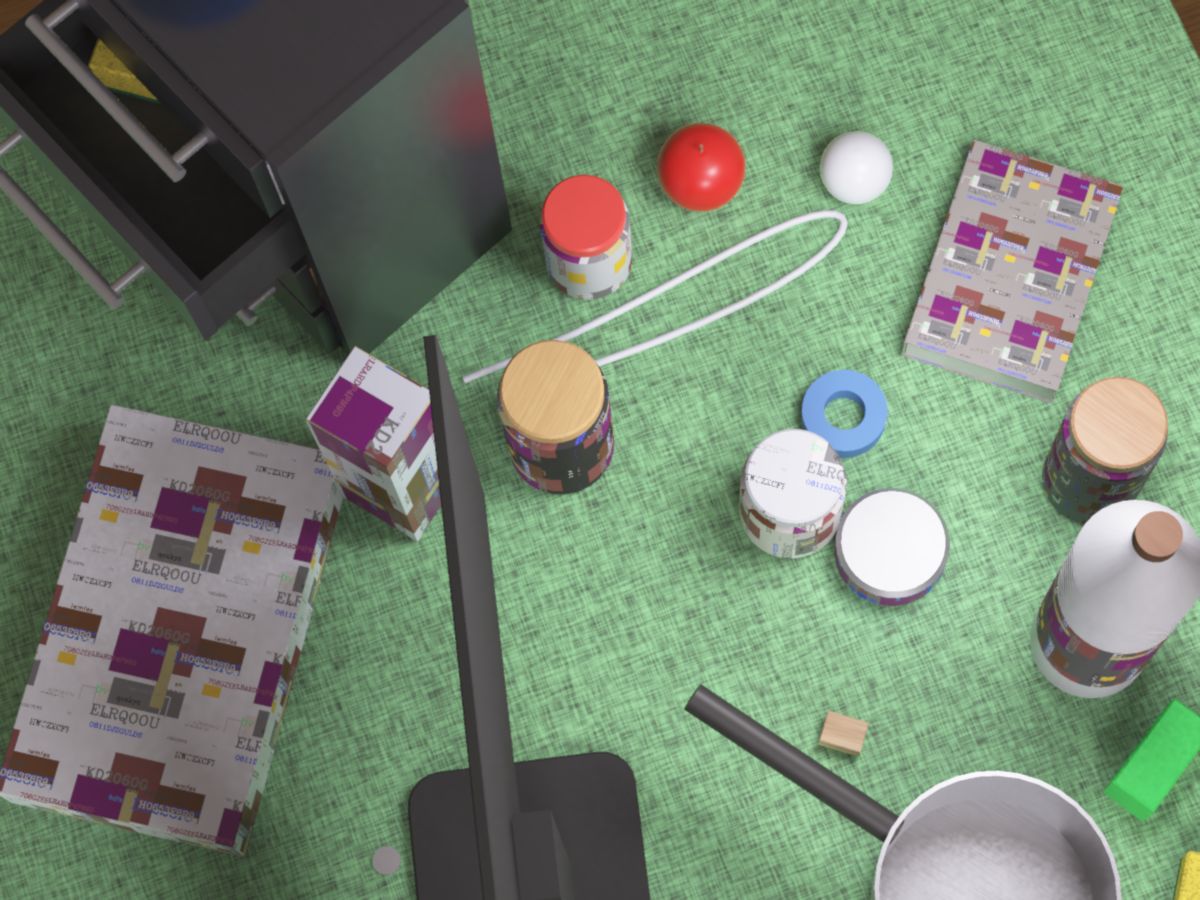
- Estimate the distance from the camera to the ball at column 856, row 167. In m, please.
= 1.99
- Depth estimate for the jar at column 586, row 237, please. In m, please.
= 1.93
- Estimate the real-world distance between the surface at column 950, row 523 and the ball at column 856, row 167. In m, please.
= 0.28
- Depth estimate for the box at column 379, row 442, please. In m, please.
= 1.79
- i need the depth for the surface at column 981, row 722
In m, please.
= 1.92
